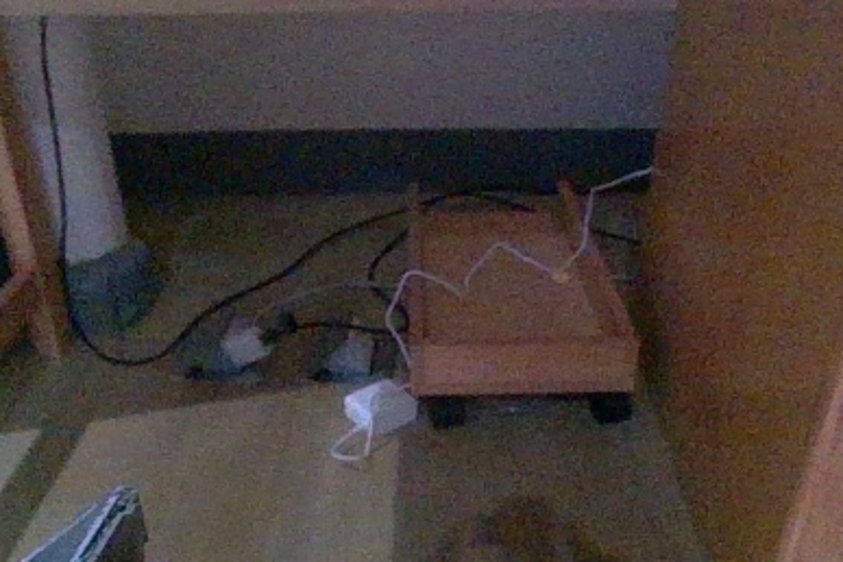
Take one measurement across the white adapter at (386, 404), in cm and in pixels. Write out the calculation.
True size ~ 7.2 cm
Endpoints: (352, 422), (408, 394)
Apparent size = sqrt((408 - 352)**2 + (422 - 394)**2) = 63 px
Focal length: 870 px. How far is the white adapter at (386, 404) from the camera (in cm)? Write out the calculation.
Depth = focal length * true size / apparent size = 870 * 7.2 / 63 = 99.4 cm
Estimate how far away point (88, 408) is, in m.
1.015
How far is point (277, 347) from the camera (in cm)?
112.2
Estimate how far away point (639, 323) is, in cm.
100.6
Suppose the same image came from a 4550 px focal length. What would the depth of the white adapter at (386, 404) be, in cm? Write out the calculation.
Depth = focal length * true size / apparent size = 4550 * 7.2 / 63 = 520.0 cm
